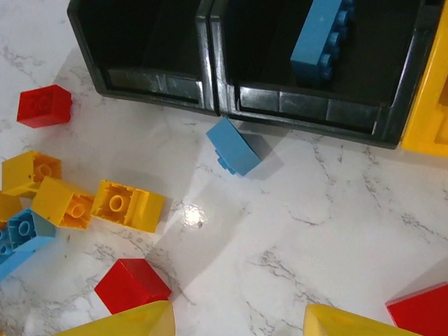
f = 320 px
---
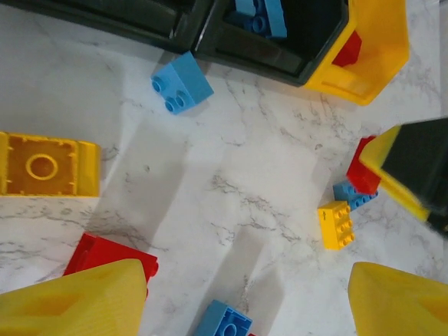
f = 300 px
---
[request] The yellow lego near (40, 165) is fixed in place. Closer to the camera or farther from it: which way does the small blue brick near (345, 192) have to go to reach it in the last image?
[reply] Closer.
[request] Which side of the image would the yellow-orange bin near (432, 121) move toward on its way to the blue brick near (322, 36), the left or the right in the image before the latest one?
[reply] Left.
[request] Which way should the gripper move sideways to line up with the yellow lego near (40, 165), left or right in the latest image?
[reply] Left.
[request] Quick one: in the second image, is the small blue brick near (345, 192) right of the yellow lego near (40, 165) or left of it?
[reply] Right.
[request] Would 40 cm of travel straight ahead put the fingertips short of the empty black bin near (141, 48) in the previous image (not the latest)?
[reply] No.
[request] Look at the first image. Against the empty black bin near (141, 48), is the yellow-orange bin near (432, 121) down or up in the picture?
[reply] Down.
